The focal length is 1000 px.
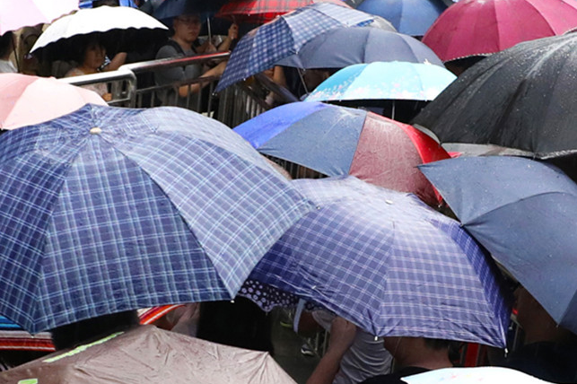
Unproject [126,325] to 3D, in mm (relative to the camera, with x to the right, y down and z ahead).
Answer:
(-531, 439, 3314)

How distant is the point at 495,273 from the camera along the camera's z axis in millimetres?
3859

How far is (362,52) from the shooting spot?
6211 millimetres

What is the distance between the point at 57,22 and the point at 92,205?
13.8 feet

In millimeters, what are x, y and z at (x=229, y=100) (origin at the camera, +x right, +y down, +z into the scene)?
(-462, -718, 7814)

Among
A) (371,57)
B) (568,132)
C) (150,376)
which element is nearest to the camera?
(150,376)

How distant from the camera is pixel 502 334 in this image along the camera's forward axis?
142 inches

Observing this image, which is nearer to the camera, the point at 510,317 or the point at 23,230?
the point at 23,230

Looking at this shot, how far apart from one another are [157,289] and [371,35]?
3.49 meters

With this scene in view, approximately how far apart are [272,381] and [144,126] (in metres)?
1.16

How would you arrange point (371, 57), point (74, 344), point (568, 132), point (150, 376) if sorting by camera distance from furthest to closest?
point (371, 57) > point (568, 132) > point (74, 344) > point (150, 376)

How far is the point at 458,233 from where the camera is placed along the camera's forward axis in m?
3.82

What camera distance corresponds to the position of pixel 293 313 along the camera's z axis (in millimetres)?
5293

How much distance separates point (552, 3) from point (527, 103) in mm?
3248

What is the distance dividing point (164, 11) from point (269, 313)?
4383mm

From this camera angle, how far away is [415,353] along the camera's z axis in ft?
11.9

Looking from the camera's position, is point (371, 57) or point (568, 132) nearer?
point (568, 132)

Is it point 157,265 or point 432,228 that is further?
point 432,228

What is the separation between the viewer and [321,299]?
11.7 ft

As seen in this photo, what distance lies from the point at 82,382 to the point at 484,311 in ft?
5.19

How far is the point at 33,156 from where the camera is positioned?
134 inches

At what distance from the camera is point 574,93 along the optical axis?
14.4ft

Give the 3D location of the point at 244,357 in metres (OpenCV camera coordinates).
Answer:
(-0.13, 0.50, 3.00)
